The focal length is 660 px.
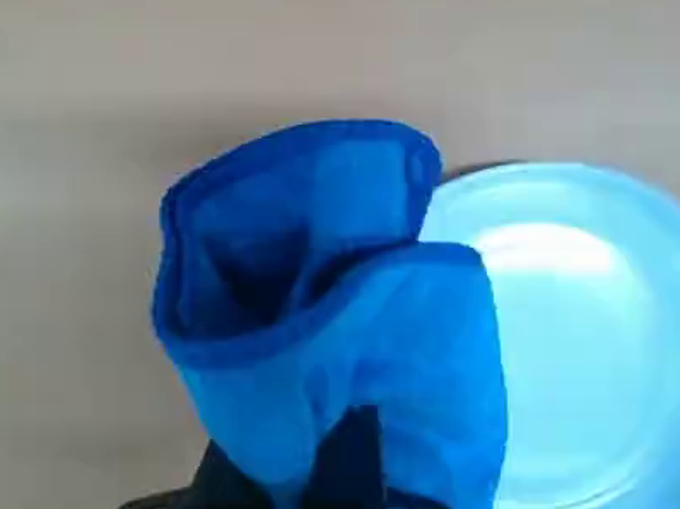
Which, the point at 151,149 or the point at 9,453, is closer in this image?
the point at 151,149

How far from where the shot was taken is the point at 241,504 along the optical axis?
10.8 cm

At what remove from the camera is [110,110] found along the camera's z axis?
0.317 m

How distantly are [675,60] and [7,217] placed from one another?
329mm

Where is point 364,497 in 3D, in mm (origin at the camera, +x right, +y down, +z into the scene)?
(4, 38, 103)

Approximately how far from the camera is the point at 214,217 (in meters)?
0.134

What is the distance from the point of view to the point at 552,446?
1.059 ft

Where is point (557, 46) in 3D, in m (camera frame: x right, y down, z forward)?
(0.100, -0.095, 0.299)

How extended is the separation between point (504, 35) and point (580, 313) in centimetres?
13.5

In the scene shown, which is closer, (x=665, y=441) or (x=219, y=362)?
(x=219, y=362)

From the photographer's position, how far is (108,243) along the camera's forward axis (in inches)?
12.93

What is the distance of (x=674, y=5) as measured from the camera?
0.959ft

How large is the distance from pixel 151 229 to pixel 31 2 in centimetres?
12.2

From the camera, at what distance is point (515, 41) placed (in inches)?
11.81

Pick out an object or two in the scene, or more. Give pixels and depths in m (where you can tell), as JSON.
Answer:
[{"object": "blue cloth", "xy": [322, 313]}, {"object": "plate", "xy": [629, 345], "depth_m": 0.312}]

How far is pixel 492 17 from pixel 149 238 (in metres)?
0.194

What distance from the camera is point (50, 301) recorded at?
336 mm

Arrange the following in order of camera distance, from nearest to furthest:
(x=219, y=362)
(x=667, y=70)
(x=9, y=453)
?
1. (x=219, y=362)
2. (x=667, y=70)
3. (x=9, y=453)
